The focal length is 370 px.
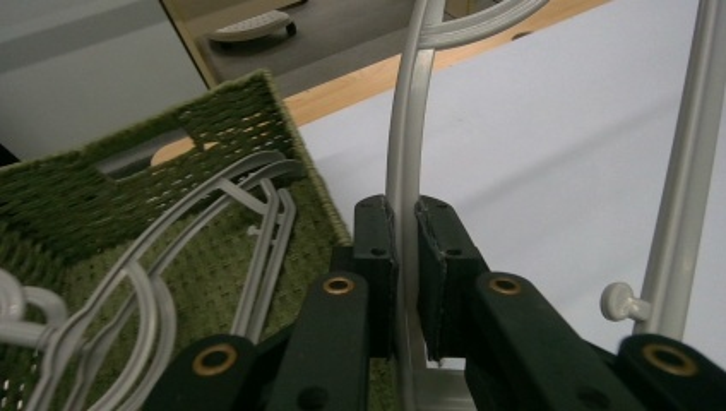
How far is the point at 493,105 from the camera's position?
42.5 centimetres

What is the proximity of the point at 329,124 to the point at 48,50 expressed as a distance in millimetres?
1139

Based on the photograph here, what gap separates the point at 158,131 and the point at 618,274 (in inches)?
15.46

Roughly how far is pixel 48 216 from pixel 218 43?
5.872 ft

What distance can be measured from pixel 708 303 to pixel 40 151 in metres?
1.666

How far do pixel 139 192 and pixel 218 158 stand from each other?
0.078 meters

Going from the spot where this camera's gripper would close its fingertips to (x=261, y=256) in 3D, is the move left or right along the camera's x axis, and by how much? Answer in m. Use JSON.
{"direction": "left", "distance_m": 0.098}

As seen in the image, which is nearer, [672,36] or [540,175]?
[540,175]

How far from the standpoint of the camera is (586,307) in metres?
0.277

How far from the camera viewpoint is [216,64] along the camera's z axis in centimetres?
173.8

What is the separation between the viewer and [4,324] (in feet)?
0.696

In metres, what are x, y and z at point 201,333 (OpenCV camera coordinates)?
(-0.130, 0.102, 0.296)

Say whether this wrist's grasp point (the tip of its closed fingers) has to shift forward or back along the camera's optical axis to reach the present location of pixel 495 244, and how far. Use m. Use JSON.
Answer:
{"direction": "forward", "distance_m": 0.205}

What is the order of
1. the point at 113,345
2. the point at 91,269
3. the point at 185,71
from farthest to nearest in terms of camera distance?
the point at 185,71, the point at 91,269, the point at 113,345

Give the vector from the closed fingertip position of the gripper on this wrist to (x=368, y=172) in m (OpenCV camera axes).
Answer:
(-0.004, -0.043, 0.276)

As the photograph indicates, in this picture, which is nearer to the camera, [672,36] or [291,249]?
[291,249]

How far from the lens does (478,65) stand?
0.472 meters

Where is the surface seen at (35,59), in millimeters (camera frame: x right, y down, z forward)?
(-957, -427, 1075)

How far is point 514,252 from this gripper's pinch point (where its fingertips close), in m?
0.232

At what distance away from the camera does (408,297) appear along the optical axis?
9.0cm

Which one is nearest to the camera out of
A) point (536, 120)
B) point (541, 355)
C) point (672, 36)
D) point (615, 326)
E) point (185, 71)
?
point (541, 355)

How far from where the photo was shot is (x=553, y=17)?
1.760ft

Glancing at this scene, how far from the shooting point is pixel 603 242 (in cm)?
30.6

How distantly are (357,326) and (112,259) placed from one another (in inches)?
14.97

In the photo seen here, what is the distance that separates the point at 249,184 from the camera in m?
0.348

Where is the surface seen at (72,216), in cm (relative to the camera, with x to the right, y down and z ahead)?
(-26.2, 1.0, 33.2)

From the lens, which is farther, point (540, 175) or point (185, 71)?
point (185, 71)
